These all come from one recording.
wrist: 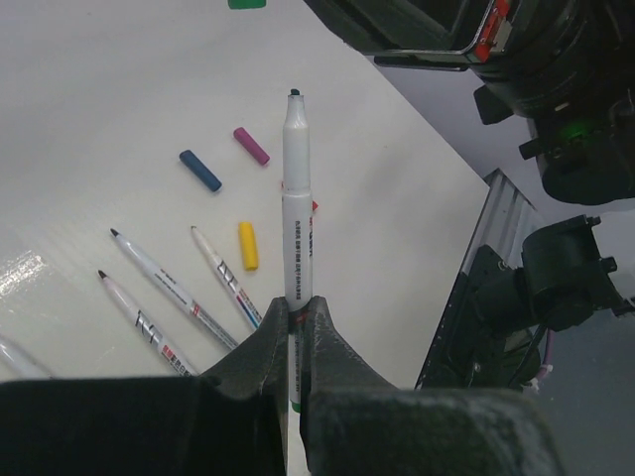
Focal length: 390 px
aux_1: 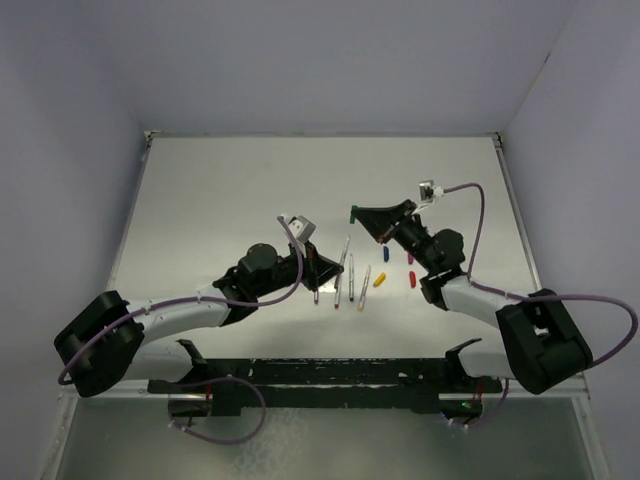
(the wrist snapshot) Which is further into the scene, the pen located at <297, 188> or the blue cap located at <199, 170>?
The blue cap.
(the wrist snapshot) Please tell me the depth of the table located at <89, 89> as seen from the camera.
314 mm.
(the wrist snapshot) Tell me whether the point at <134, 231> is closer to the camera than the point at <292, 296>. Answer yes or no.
No.
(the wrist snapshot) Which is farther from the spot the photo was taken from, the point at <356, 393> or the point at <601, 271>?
The point at <601, 271>.
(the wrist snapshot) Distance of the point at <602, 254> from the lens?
341 mm.
